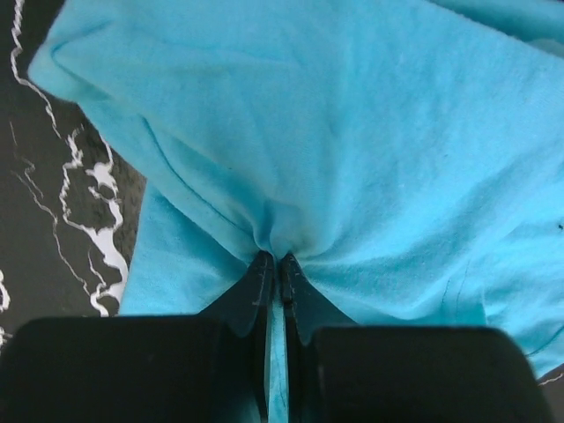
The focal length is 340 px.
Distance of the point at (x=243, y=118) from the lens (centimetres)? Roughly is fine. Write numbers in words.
twelve centimetres
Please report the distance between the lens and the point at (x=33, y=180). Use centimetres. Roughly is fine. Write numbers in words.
thirteen centimetres
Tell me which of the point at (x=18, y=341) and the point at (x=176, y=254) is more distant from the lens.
the point at (x=176, y=254)
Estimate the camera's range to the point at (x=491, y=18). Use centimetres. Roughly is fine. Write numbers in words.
eleven centimetres
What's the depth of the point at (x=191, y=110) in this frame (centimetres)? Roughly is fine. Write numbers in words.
twelve centimetres
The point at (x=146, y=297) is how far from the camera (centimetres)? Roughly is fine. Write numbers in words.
fifteen centimetres
